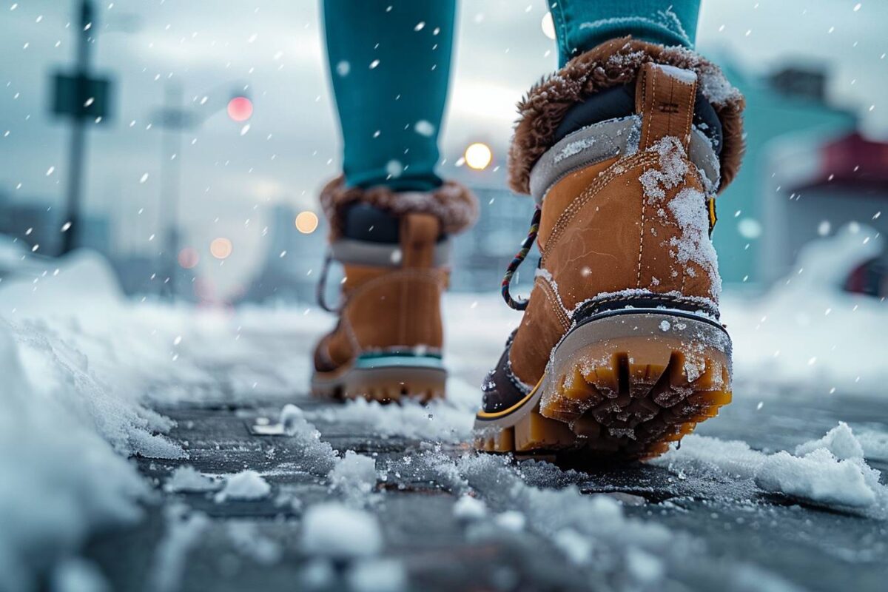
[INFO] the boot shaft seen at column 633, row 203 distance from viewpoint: 53 cm
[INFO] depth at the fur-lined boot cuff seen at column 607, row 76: 54 cm
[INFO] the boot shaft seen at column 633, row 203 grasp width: 9 cm
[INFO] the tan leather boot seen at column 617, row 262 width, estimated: 10 cm
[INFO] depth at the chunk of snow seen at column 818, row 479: 48 cm
